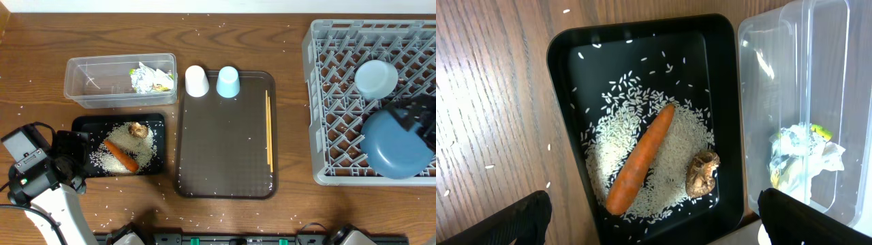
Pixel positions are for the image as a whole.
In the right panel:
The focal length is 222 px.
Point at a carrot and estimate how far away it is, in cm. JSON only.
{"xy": [640, 158], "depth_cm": 23.8}
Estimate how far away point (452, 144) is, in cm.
18.9
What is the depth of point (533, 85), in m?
0.204
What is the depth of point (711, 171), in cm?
28.7
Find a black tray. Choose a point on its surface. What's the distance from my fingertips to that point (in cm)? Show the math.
Where the fingertips would meet: pixel (653, 201), depth ≈ 9.5 cm
Black tray: pixel (640, 24), depth ≈ 19.7 cm
Ahead = object depth - fingertip depth = 19.7 - 9.5 = 10.2 cm
Right of the fingertips ≈ -1.2 cm
Down from the fingertips ≈ -12.2 cm
Total distance = √(ahead² + right² + down²) = √(10.2² + (-1.2)² + (-12.2)²) = 15.9 cm
